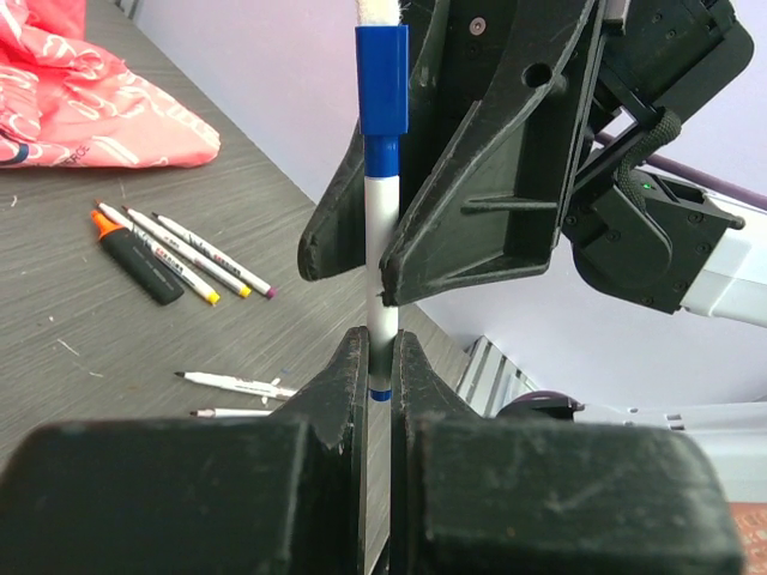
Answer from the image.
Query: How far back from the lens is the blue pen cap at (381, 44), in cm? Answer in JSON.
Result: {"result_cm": 10.2}
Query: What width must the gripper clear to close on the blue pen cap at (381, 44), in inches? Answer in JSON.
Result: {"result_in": 0.4}
